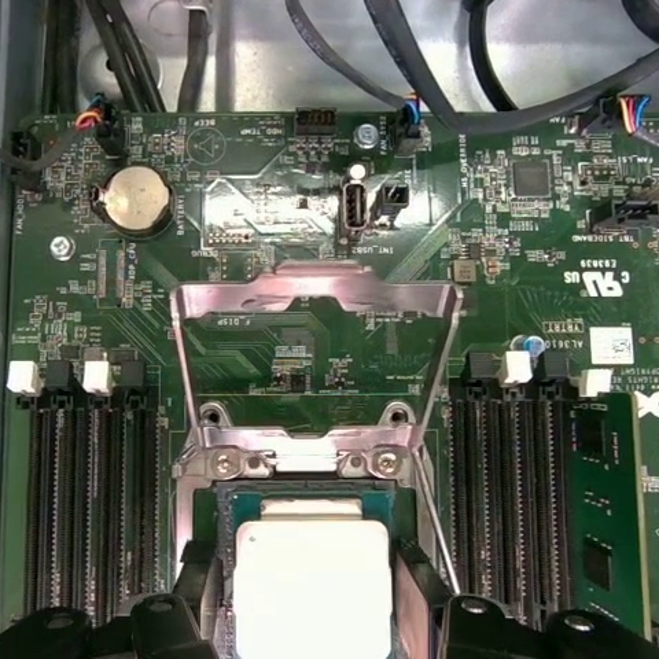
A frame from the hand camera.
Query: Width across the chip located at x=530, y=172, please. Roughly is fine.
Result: 11mm
